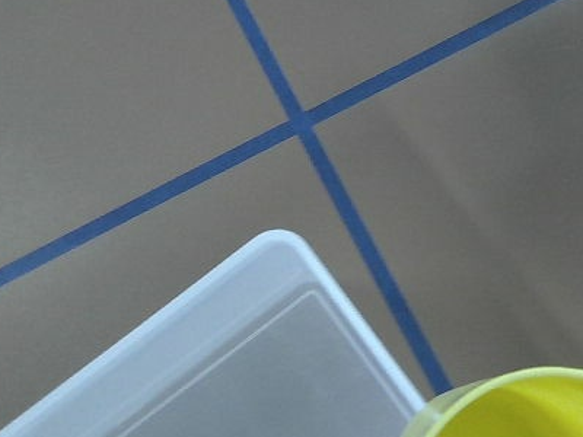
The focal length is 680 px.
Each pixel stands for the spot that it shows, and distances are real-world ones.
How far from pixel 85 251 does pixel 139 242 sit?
0.032 metres

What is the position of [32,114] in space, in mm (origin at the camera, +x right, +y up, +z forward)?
(-156, 63, 422)

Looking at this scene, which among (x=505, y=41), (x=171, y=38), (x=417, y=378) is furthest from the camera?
(x=171, y=38)

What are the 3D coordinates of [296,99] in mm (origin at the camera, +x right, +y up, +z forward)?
(3, 69, 394)

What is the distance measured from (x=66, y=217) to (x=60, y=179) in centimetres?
2.3

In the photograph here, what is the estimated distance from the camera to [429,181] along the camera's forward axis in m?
0.372

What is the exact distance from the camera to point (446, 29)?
38.6cm

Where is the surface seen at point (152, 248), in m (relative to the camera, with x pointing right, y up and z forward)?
(-0.078, -0.016, 0.393)

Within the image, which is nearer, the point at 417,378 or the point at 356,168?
the point at 417,378

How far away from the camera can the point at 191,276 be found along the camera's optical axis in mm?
386

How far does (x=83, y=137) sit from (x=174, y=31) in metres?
0.084

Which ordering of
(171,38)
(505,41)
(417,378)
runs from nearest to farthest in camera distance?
(417,378)
(505,41)
(171,38)

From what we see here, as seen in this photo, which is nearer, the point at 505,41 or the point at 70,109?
the point at 505,41

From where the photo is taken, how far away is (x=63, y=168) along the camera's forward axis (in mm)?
412

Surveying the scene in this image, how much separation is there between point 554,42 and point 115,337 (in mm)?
297

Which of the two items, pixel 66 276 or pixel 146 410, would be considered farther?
pixel 66 276

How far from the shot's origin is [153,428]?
373 millimetres

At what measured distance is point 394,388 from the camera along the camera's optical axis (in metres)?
0.353

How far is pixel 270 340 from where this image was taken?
0.370 metres

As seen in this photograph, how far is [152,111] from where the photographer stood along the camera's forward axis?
409mm

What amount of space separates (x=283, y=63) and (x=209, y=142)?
0.064 m

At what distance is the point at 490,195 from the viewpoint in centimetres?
36.5

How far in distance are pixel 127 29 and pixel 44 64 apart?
0.055 m
